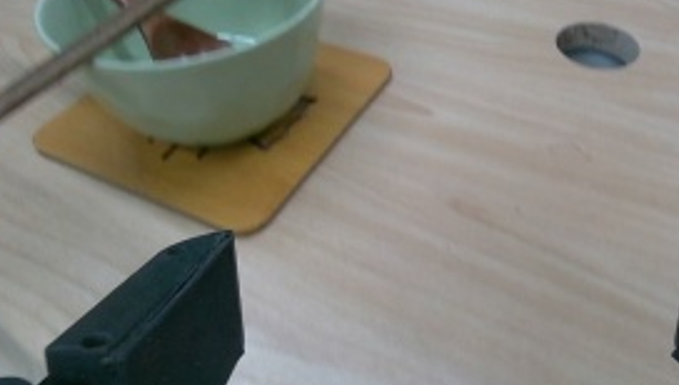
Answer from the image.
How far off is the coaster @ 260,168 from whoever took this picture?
Somewhere near 264 millimeters.
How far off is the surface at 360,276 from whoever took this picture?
Somewhere near 221 millimeters.
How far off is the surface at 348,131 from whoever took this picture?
Somewhere near 281 millimeters.
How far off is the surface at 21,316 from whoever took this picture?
Somewhere near 227 millimeters.
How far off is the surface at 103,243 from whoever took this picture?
Somewhere near 248 millimeters.
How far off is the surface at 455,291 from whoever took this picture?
Somewhere near 211 millimeters.
